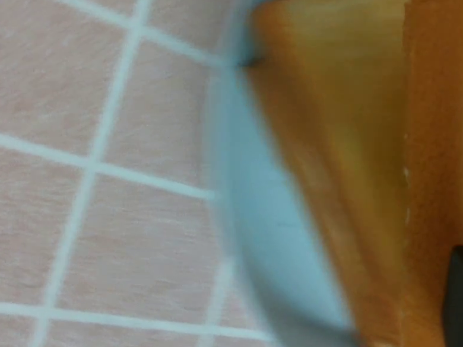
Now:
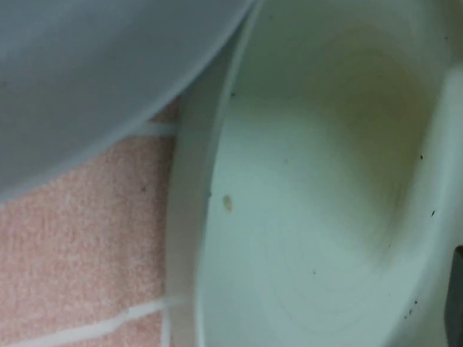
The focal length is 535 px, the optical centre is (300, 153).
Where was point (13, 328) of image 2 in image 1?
out of view
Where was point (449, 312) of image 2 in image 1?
on the gripper
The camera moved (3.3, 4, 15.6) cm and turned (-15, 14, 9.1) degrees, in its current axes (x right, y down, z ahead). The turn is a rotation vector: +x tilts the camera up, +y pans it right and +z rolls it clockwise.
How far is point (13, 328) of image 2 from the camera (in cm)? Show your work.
In image 1: out of view, so can't triangulate
Estimated depth ~ 11.4 cm
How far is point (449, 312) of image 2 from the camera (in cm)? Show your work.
In image 1: it moves with the camera, so can't triangulate
Estimated depth ~ 11.6 cm
